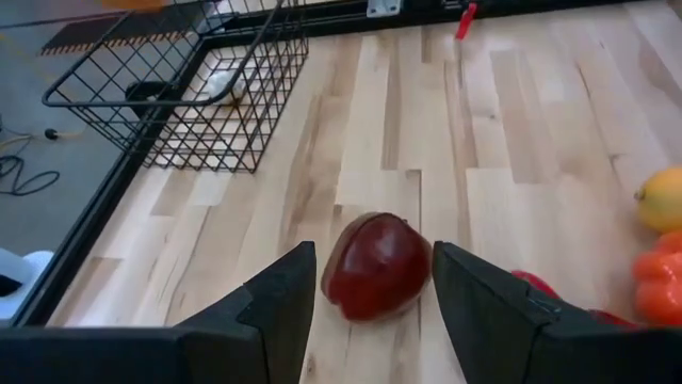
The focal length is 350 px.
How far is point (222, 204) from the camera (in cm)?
38.3
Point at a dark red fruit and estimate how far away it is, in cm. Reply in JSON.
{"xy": [377, 270], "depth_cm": 23.3}
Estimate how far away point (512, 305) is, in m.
0.065
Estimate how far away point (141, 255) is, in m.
0.362
